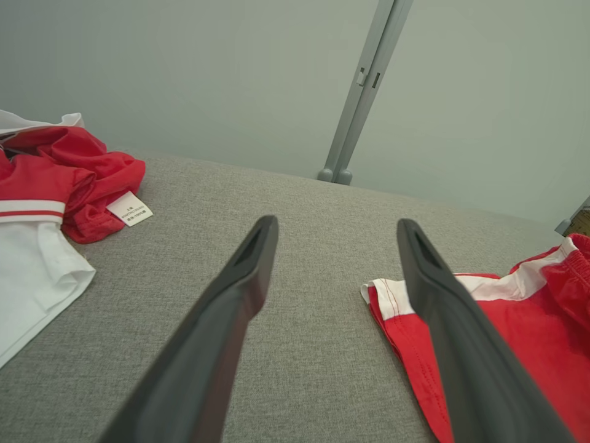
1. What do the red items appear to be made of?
They appear to be made of fabric.
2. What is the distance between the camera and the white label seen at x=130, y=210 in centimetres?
26.4
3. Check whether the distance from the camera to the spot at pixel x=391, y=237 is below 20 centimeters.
No
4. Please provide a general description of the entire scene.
Two dark gripper fingers extend over a grey, textured surface. Red and white garments lie on the left and right sides, leaving the middle of the surface largely clear. A plain, pale panel or wall with a metallic post stands in the background.
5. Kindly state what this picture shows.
The picture shows a robotic or hand-held gripper positioned above a grey surface with red and white clothing on either side.
